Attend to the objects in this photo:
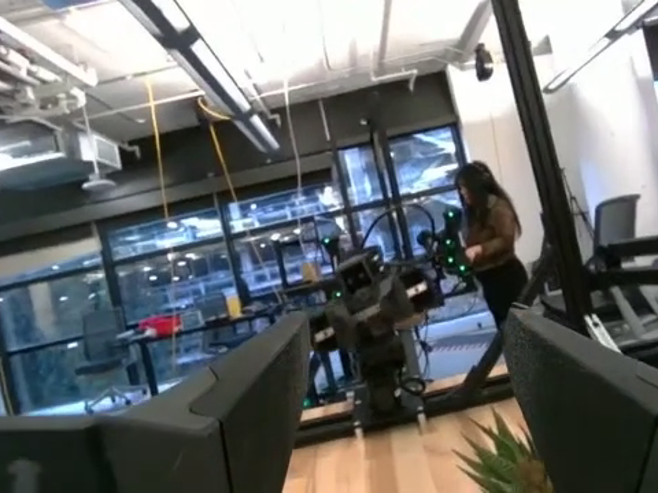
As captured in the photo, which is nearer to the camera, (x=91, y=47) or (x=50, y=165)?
(x=91, y=47)

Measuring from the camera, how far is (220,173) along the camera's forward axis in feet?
15.41

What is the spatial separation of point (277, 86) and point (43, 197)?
2.70 metres

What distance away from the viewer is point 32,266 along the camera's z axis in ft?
15.55

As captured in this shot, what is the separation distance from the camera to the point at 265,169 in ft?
15.24

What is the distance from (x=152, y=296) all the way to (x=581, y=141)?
14.837 ft

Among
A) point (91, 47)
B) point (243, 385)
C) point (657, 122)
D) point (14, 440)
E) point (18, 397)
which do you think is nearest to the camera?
point (14, 440)

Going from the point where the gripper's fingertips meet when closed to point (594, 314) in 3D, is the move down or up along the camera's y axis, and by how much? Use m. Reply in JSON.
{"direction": "down", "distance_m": 0.097}

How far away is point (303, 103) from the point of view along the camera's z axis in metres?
4.68

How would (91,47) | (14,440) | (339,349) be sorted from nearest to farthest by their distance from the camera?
(14,440), (339,349), (91,47)

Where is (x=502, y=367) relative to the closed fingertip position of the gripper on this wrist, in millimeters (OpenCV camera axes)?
(316, 214, 720)

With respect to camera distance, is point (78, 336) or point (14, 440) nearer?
point (14, 440)

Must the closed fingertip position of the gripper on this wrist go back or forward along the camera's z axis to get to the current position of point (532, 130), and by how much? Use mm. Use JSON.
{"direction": "forward", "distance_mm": 653}

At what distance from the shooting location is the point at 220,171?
4698 millimetres

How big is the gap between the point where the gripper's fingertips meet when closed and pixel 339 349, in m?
0.54

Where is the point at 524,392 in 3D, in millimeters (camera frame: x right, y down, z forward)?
(41, 30, 89)

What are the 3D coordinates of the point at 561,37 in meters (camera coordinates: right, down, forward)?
(2.290, -2.062, 4.199)

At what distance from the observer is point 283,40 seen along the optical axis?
359.1 centimetres

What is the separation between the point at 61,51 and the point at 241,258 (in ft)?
7.27

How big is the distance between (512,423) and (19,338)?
533.6 cm

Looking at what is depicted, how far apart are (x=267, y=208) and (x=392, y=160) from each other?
4.477ft

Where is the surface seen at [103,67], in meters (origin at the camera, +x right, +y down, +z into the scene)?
(-1.763, -1.406, 3.618)

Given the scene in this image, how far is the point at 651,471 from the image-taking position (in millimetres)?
54

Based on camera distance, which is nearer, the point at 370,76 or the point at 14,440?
the point at 14,440

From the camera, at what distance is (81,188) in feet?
15.61

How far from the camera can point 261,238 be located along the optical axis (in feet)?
14.91

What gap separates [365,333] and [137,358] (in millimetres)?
4546
